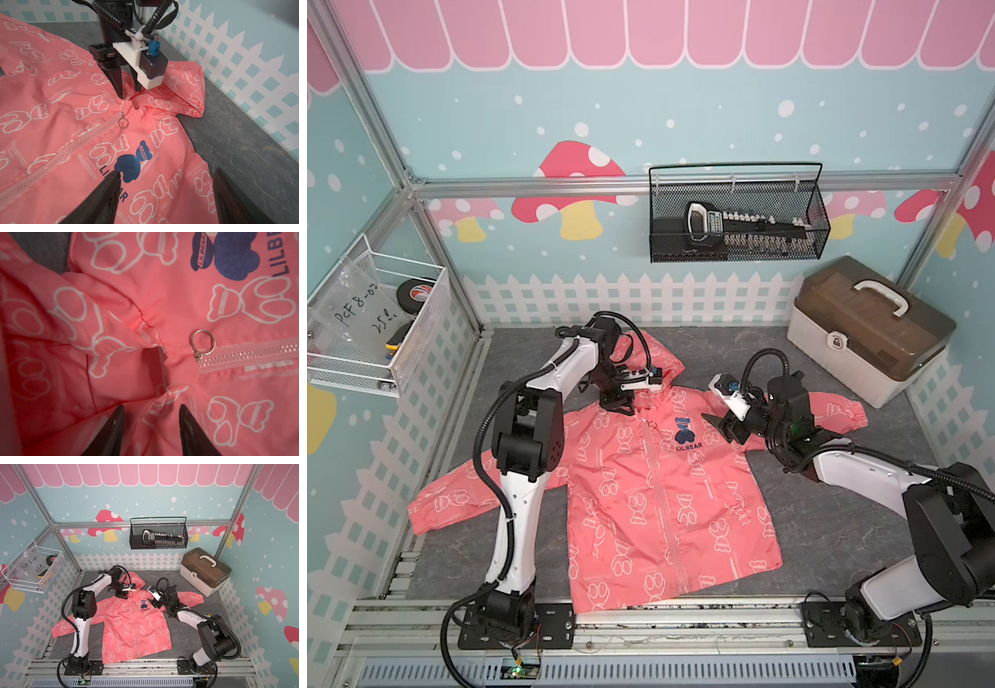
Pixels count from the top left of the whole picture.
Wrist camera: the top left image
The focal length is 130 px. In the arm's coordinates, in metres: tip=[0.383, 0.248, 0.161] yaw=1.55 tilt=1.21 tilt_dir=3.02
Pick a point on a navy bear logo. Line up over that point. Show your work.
Navy bear logo: pixel (132, 167)
Spot straight below the gripper: (143, 206)
Offset right in the image: about -0.026 m
Offset up in the image: about 0.052 m
Image right, in the arm's axes = (cos(yaw), sin(yaw)) = (cos(1.55), sin(1.55)) = (0.021, 1.000)
Image up, in the arm's axes = (-sin(yaw), cos(yaw)) = (-1.000, 0.021)
Move = offset right * image right + offset up * image up = -0.026 * (0.021, 1.000) + 0.052 * (-1.000, 0.021) = (-0.053, -0.025) m
Goal = tip + move = (0.383, 0.248) + (-0.053, -0.025) = (0.330, 0.223) m
Length of the move = sqrt((-0.053)^2 + (-0.025)^2) = 0.059 m
Already lined up (within 0.02 m)? 0.059 >= 0.02, so no
